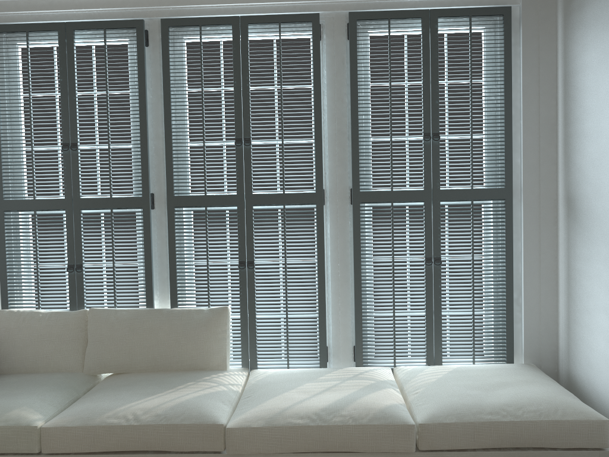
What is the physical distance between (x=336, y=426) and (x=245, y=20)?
2.10m

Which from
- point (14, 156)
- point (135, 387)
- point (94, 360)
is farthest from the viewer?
point (14, 156)

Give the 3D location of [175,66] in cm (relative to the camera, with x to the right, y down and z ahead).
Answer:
(-72, -90, 294)

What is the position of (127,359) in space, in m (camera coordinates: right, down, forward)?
(-0.93, 0.69, 2.79)

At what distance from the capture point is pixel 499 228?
2.92 m

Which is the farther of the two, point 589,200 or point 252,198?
point 252,198

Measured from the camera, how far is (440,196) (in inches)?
112

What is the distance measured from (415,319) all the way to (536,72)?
4.85 feet

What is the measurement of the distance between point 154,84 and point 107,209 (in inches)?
29.2

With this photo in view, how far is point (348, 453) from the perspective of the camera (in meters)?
2.17

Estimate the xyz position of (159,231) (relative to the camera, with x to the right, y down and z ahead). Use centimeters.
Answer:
(-81, 2, 297)

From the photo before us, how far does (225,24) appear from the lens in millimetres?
2860

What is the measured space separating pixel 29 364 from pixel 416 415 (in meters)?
2.02

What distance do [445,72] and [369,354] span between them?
1.61 m

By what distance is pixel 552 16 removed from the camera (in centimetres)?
281

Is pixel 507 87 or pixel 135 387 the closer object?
pixel 135 387

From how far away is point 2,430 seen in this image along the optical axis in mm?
2206

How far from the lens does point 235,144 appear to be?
113 inches

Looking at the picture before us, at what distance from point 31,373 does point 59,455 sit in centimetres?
74

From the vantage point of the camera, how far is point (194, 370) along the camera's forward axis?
2.79 m

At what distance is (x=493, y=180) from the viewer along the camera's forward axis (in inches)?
115

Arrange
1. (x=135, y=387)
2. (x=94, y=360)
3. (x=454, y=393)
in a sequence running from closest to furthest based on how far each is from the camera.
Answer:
(x=454, y=393), (x=135, y=387), (x=94, y=360)
